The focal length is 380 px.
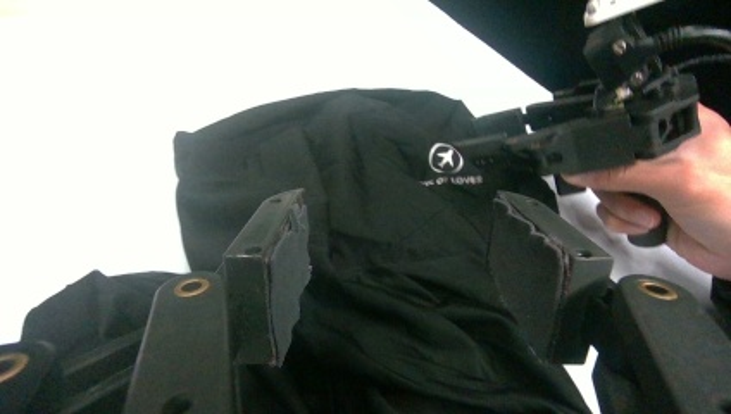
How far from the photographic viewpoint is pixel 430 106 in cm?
30.9

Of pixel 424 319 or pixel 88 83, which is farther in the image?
pixel 88 83

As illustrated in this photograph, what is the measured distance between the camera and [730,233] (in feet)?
0.704

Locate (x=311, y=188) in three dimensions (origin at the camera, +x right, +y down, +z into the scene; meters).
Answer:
(-0.033, -0.012, 0.228)

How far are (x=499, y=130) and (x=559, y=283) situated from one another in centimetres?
24.6

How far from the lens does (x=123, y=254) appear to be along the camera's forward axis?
18.7 centimetres

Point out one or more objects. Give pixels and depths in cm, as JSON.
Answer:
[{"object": "black cloth", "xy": [388, 259], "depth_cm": 22.0}]

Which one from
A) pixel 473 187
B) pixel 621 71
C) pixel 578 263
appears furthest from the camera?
pixel 473 187

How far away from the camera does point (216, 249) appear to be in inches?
7.81

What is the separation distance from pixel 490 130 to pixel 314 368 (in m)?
0.223

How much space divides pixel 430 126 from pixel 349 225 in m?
0.119

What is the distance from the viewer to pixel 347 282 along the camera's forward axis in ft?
0.666

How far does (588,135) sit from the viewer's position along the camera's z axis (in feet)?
0.699

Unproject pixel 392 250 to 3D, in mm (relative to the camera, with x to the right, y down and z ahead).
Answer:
(16, 26, 224)

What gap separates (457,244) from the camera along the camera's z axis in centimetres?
23.9

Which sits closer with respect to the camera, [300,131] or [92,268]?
[92,268]

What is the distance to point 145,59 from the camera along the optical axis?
27.4 cm

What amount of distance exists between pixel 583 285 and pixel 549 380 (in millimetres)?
156
